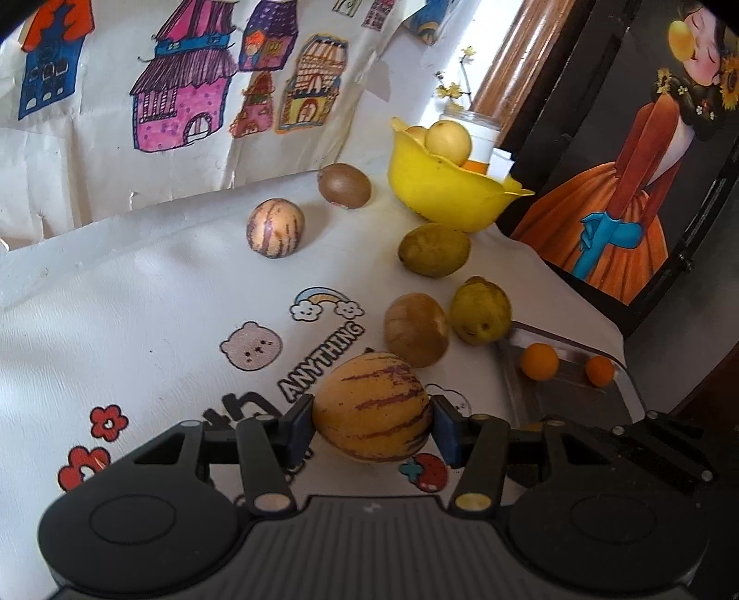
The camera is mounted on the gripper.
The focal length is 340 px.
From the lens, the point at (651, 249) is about 80 centimeters away.
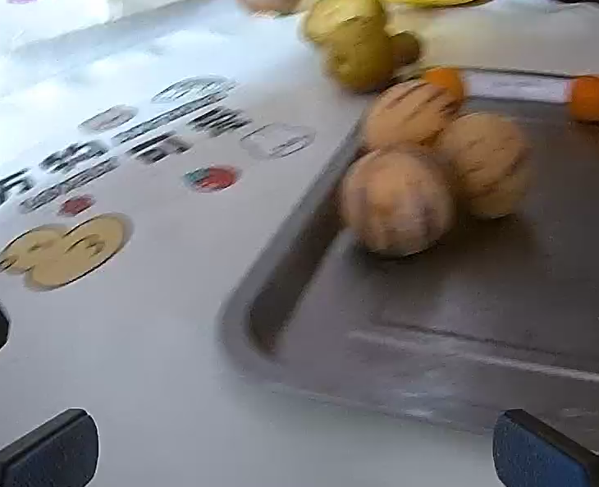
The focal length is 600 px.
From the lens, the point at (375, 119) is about 31 centimeters away.
